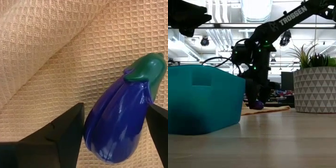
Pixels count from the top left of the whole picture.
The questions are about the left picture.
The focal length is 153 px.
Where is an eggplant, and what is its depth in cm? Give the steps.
Location: (122, 116)
Edges: (101, 159), (140, 57)
Size in the image = √((140 - 101)² + (159 - 57)²) = 109 px
True size ≈ 6.5 cm
Depth = focal length × true size / size in the image = 153 × 6.5 / 109 = 9.1 cm
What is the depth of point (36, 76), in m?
0.107
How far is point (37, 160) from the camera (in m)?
0.043
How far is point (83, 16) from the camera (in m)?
0.082
